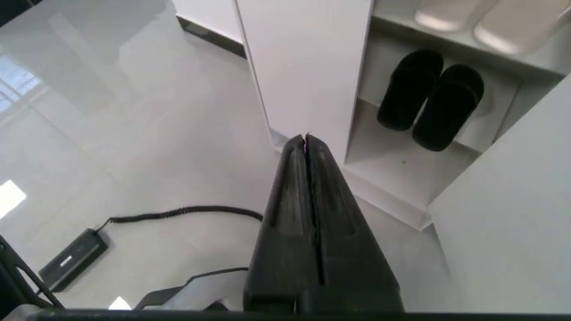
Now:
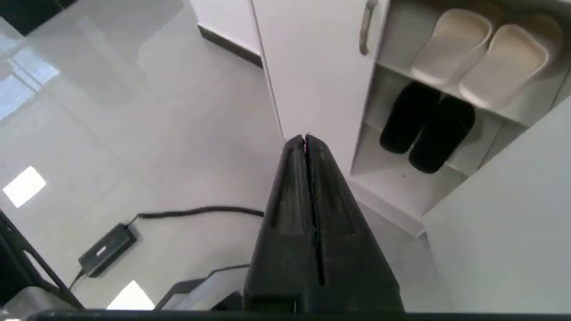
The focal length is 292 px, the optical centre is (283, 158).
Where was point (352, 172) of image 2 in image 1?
[347, 160]
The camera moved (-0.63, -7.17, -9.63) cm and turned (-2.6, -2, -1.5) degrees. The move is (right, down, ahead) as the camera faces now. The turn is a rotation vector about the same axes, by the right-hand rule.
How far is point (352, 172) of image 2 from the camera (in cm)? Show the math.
Same point in image 1: (347, 160)
Lens distortion: small
With the camera's turn undone = (347, 160) rotated by (2.6, 2, 1.5) degrees = (358, 149)
Parallax in y = 149 - 172 = -23 px
Pixels from centre = 149 - 158 = -9 px
Depth = (focal length * move down - pixels from centre * move ahead) / parallax = (292 * (-7.17) - (-9) * (-9.63)) / (-23) = (-2093.64 - 86.67) / (-23) = -2180.31 / (-23) = 94.8 cm
